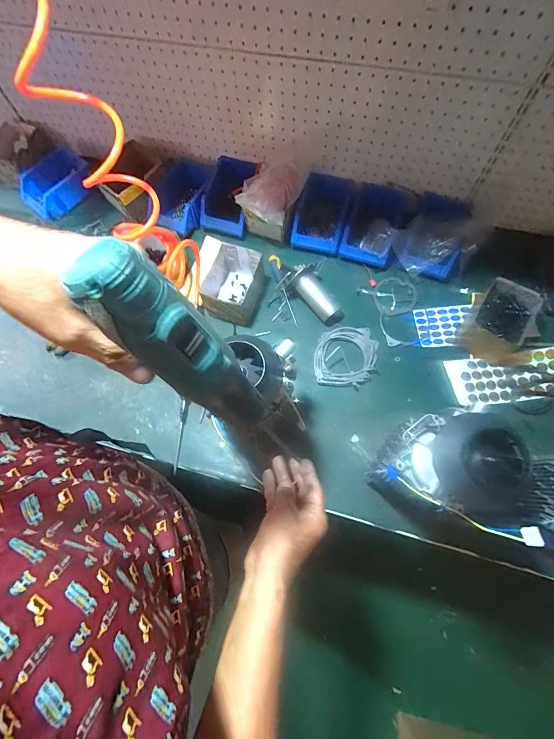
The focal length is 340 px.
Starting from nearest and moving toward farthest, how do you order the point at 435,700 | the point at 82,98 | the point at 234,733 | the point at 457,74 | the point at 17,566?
the point at 17,566 → the point at 234,733 → the point at 82,98 → the point at 457,74 → the point at 435,700

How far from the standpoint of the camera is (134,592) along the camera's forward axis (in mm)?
240

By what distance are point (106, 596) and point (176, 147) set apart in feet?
3.32

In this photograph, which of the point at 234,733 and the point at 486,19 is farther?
the point at 486,19

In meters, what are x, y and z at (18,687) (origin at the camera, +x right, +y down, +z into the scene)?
(-0.114, 0.141, 0.151)

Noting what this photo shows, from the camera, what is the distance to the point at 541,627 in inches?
43.24

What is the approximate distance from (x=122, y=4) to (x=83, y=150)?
0.42 m

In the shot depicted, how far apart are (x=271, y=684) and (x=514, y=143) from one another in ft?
3.10

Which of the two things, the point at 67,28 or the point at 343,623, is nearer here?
the point at 67,28

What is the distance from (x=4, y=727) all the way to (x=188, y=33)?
925 millimetres

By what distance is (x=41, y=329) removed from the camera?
220mm

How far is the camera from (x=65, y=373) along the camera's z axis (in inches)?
31.04

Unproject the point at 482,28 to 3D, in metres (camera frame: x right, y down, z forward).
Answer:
(0.325, -0.540, 0.540)

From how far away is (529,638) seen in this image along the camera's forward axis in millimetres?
1087

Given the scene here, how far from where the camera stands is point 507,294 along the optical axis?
714 mm

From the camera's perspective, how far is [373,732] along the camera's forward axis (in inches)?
42.13

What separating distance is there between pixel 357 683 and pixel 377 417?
1033 mm

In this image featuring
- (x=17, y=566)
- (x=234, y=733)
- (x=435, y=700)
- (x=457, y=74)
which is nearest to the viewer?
(x=17, y=566)

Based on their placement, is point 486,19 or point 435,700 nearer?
point 486,19

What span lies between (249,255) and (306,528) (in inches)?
23.16

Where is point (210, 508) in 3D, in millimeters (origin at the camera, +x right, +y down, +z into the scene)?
(-142, 296, 726)

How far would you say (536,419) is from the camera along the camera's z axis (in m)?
0.71

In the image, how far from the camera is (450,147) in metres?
0.71
